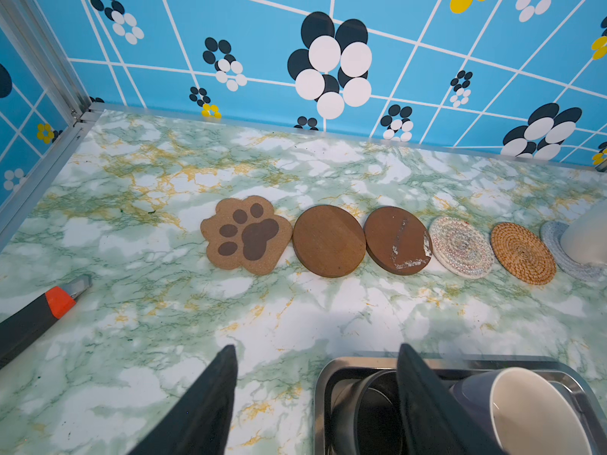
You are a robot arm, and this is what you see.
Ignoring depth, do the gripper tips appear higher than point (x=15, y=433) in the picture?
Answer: yes
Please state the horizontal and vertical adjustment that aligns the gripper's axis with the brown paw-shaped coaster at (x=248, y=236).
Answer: 9.1 cm to the left, then 10.3 cm down
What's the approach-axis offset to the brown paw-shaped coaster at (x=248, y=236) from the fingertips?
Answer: ~24.7 cm
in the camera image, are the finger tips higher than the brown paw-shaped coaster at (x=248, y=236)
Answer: no
